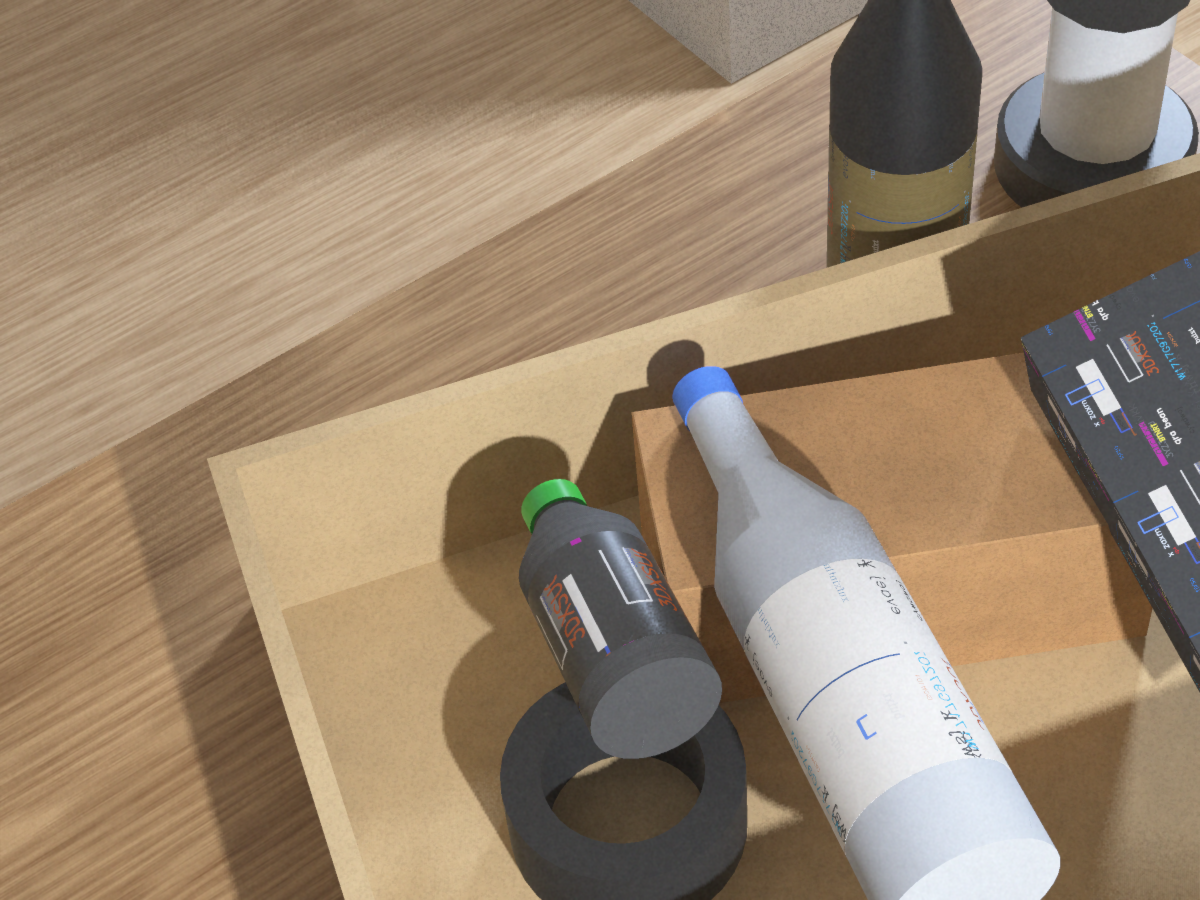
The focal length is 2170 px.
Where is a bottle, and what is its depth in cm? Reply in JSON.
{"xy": [859, 678], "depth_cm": 89.2}
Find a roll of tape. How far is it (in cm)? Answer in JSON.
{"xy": [621, 868], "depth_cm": 96.7}
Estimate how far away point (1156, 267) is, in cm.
117.4
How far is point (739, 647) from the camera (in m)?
1.041
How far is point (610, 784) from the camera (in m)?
1.050
